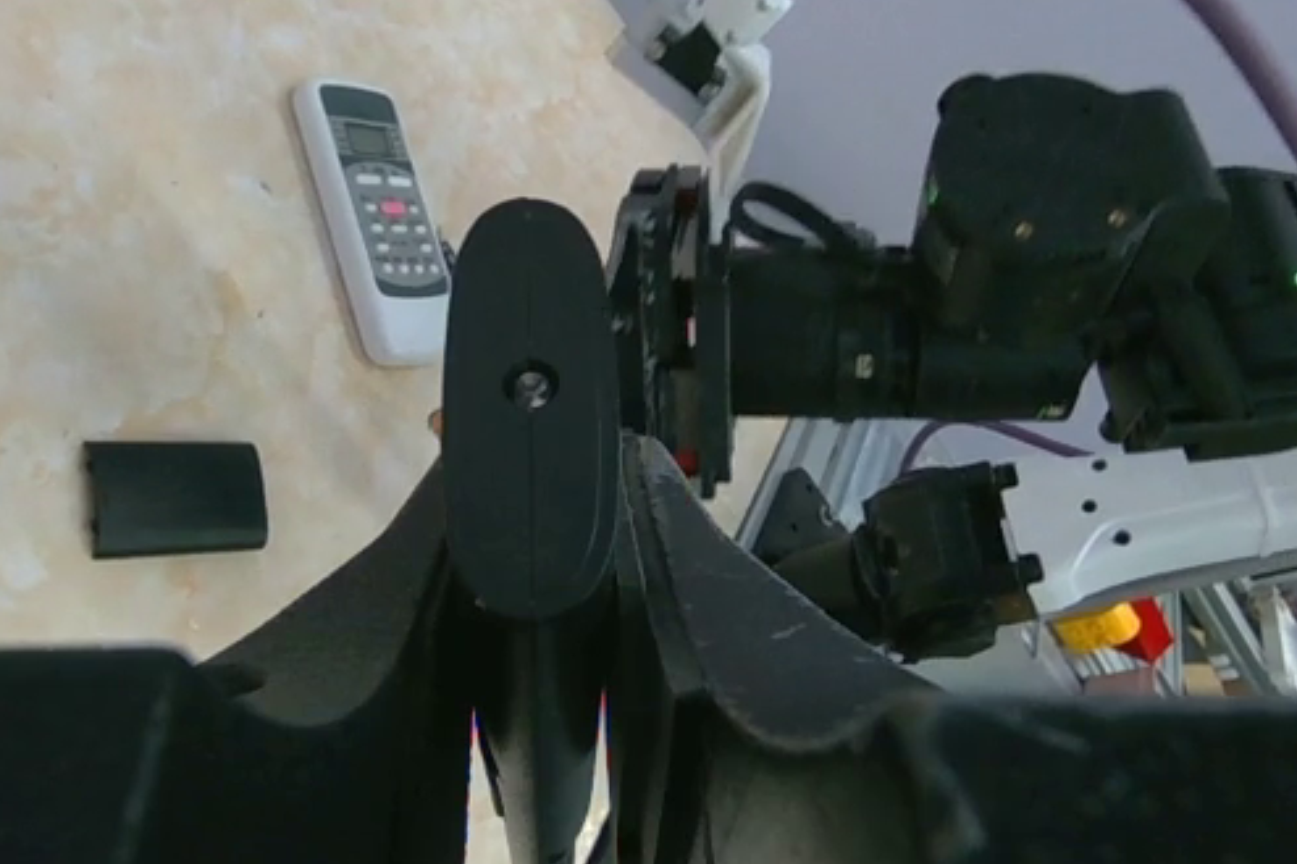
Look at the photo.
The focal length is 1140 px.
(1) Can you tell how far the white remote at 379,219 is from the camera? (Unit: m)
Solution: Estimated at 0.499 metres.
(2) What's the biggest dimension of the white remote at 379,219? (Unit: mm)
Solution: around 136 millimetres
